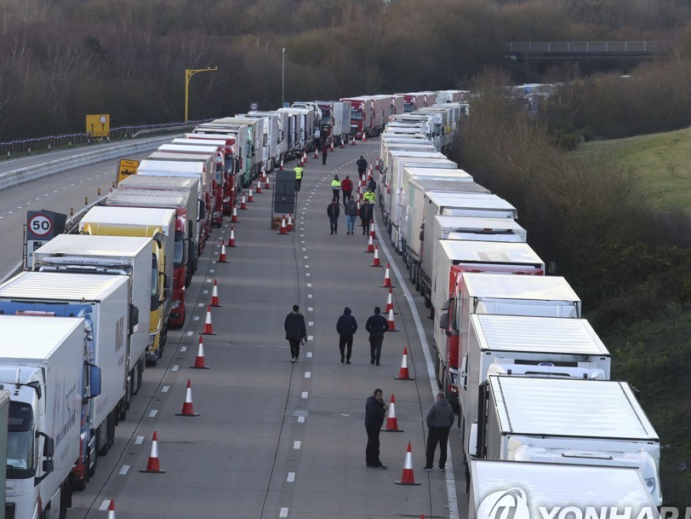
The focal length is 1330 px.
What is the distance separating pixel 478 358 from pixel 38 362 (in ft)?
19.5

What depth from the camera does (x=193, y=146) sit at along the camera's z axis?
47.8 meters

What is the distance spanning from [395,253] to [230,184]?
30.8 ft

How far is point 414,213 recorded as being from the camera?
36942 millimetres

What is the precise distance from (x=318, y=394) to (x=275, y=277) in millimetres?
13498

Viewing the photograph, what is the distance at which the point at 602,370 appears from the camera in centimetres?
1651

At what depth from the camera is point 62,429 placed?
15.2 m

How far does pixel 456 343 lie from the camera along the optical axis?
22108 millimetres

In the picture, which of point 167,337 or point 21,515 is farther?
point 167,337

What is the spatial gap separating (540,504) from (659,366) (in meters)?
16.0

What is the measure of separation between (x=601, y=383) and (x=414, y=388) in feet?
34.3

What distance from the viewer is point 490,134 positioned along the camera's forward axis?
5586 cm

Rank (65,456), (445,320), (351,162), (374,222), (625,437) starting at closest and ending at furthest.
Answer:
(625,437) < (65,456) < (445,320) < (374,222) < (351,162)

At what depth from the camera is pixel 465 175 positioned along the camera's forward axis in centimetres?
4048

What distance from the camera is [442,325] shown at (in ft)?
76.7

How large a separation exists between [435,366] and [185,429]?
7.04 m

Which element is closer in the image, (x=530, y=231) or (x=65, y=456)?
(x=65, y=456)

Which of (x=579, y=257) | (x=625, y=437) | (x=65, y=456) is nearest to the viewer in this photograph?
(x=625, y=437)

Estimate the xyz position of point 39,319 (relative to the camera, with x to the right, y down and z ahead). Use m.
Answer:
(-3.65, 0.71, 15.90)

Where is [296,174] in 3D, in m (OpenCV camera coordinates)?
(-1.86, -3.23, 50.53)

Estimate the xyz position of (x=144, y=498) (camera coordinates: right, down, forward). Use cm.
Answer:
(-268, 317, 1769)

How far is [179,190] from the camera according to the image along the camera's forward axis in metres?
33.9

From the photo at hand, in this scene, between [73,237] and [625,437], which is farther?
[73,237]
